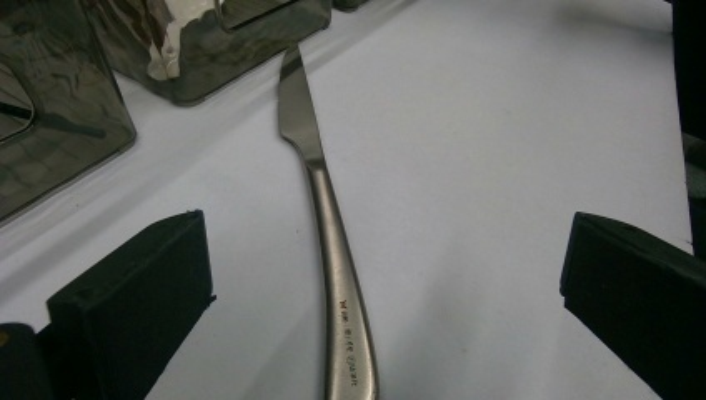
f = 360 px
- I need to know which of the spot at pixel (164,52) and the spot at pixel (280,332) is farther from the camera.
- the spot at pixel (164,52)
- Which of the spot at pixel (653,327) and the spot at pixel (177,135) is at the greater distance from the camera?
- the spot at pixel (177,135)
- How far off is the spot at pixel (135,350) from the spot at pixel (139,170)? A rough figure will do. Say it as you would aloud.
- thirteen centimetres
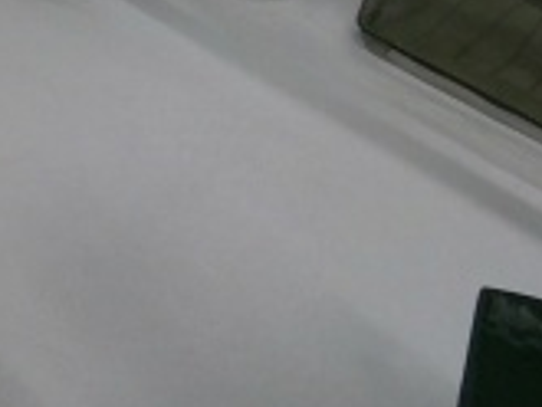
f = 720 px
- Which of the spot at pixel (523,47) and the spot at pixel (395,375) is at the greater distance from the camera?
- the spot at pixel (523,47)
- How far off is the spot at pixel (395,375) from the spot at pixel (159,83)? A rough figure will do. Say it as you would aloud.
- ten centimetres
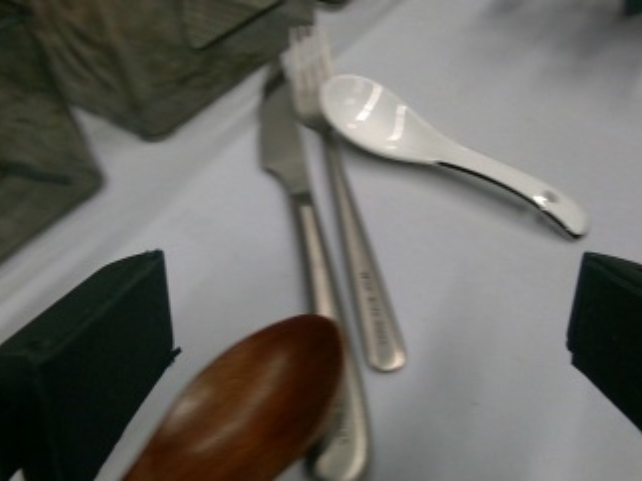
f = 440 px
- Which of the spot at pixel (636,109) and the spot at pixel (63,151) is at the greater distance from the camera?
- the spot at pixel (636,109)
- How far off is the spot at pixel (259,341) from the spot at pixel (63,151)? A rough figure will do. Say it as you would aloud.
- twelve centimetres
